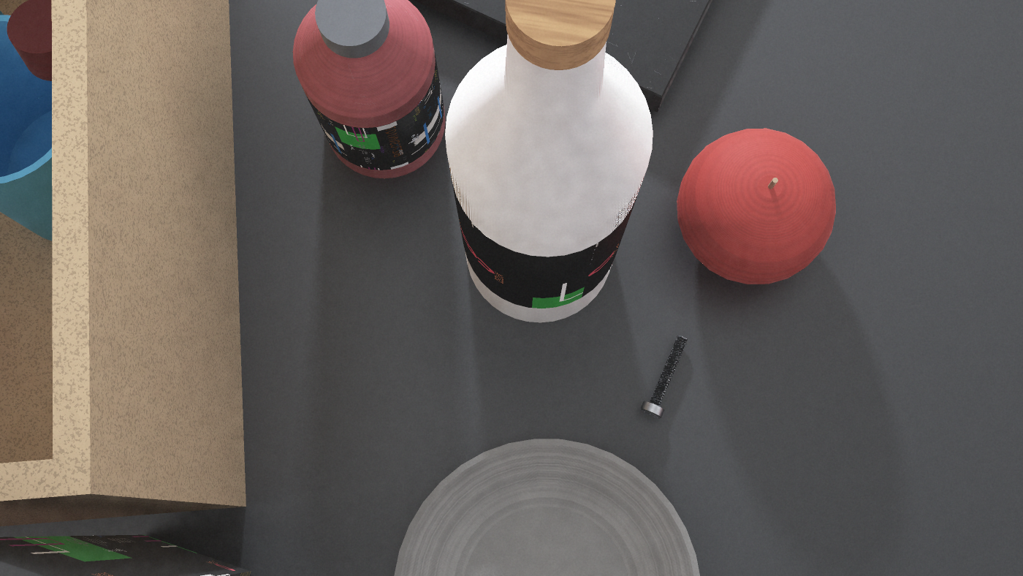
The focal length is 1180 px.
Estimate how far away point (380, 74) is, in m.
0.518
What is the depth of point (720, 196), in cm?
55.3
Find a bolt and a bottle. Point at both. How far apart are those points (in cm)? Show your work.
Bolt: at (664, 380), depth ~ 59.3 cm
Bottle: at (546, 158), depth ~ 39.2 cm
Difference across the image ~ 11.0 cm
Depth difference = 59.3 - 39.2 = 20.1 cm
Total distance = sqrt(difference across the image**2 + depth difference**2) = sqrt(11.0**2 + 20.1**2) = 22.9 cm
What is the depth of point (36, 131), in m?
0.622
